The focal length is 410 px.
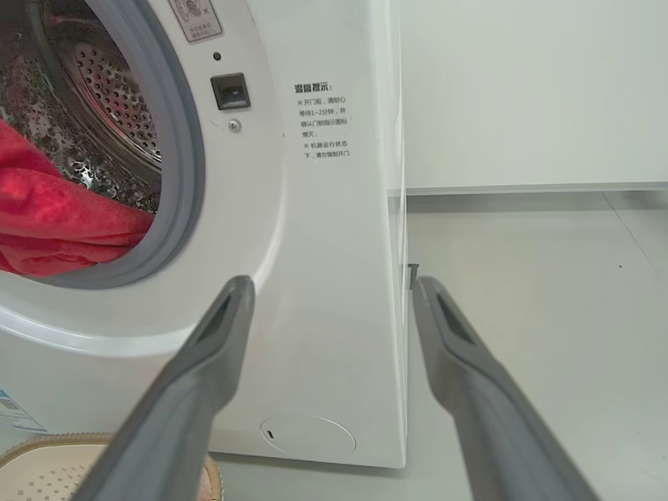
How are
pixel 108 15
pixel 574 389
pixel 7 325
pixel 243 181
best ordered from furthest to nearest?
pixel 574 389
pixel 7 325
pixel 243 181
pixel 108 15

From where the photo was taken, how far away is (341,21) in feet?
0.640

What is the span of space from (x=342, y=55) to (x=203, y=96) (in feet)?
0.303

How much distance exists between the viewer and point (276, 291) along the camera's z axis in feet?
1.007

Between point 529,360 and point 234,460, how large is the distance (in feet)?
1.391

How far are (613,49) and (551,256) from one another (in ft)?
1.181

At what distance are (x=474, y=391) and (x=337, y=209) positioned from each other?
19.4 centimetres

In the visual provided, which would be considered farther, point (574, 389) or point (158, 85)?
point (574, 389)

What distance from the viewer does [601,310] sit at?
25.41 inches

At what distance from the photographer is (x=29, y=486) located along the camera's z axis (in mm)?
406

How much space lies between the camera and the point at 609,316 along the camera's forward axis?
2.084 ft

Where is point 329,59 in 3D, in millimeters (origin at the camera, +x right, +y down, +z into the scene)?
(-3, -97, 206)

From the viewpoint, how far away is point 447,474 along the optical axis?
18.31 inches

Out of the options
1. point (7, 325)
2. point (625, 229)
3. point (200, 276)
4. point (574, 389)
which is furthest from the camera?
point (625, 229)

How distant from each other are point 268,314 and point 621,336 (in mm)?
552

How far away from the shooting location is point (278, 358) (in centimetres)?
35.5

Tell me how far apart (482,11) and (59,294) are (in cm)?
73.0

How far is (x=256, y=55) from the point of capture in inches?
8.66

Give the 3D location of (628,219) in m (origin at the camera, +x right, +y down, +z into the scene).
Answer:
(0.592, -0.061, 0.830)

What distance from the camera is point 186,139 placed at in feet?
0.846

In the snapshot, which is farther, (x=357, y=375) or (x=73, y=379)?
(x=73, y=379)

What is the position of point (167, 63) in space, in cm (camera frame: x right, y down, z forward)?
(-9.8, -10.9, 23.1)

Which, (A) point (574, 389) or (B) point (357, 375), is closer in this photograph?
(B) point (357, 375)
